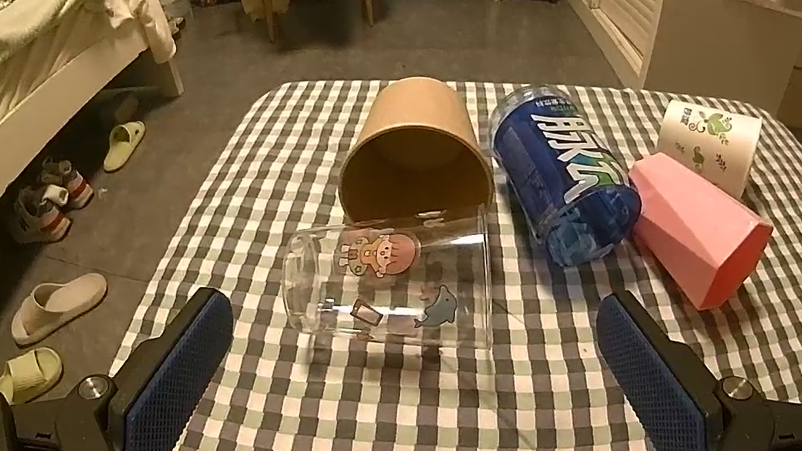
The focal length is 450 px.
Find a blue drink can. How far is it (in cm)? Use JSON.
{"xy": [576, 195], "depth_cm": 22.3}
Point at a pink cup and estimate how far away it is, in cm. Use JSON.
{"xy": [705, 238], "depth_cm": 20.7}
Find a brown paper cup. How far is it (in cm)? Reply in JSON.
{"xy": [415, 159], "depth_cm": 30.9}
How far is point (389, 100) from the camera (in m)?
0.28
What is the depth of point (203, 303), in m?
0.09
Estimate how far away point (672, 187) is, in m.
0.24
